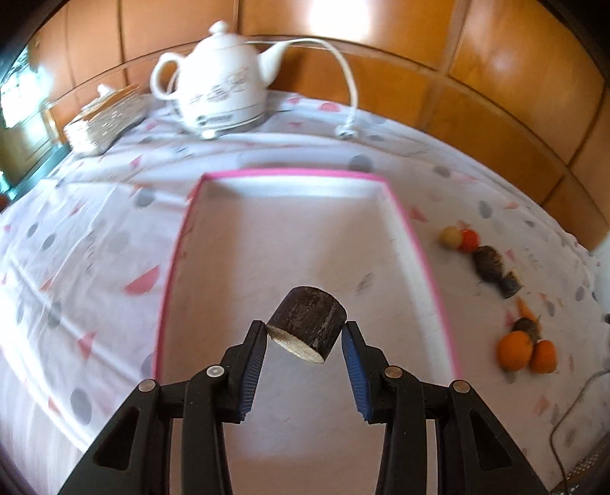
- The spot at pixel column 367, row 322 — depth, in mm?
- approx. 164 millimeters
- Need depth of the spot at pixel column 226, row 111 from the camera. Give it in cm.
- approx. 27.7 centimeters
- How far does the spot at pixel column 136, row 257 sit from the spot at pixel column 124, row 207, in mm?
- approx. 87 millimeters
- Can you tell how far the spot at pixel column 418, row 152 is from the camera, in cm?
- approx. 33.1 centimeters
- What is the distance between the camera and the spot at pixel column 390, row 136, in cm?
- approx. 35.1 centimeters
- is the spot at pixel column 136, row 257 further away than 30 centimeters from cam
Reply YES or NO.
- NO
